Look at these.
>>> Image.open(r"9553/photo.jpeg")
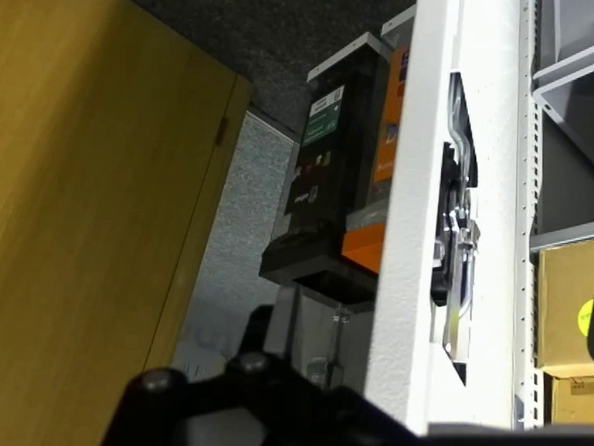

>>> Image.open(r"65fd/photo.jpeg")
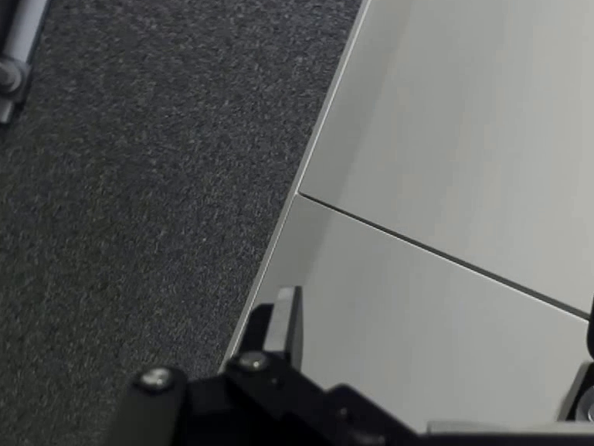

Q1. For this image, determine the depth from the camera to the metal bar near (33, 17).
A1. 1.10 m.

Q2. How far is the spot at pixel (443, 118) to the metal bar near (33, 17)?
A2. 0.83 m.

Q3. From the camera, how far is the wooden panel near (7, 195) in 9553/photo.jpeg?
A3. 1.23 m.

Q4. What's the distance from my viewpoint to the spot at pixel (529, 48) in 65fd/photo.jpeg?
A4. 0.71 m.

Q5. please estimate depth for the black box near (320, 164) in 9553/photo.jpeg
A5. 1.34 m.

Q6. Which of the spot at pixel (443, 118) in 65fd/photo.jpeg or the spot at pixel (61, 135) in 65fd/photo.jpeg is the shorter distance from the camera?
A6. The spot at pixel (443, 118) in 65fd/photo.jpeg.

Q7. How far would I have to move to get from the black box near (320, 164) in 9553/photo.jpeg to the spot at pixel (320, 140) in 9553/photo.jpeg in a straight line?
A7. 0.09 m.

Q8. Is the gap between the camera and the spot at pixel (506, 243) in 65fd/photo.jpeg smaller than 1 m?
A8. Yes.

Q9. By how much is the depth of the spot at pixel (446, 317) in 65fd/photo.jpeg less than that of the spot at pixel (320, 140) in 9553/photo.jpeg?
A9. 0.70 m.

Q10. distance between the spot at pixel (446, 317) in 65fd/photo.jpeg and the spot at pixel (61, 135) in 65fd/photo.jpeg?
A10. 0.90 m.

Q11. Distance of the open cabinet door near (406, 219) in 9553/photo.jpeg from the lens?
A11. 0.20 m.

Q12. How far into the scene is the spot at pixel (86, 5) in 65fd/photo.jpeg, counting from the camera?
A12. 1.14 m.

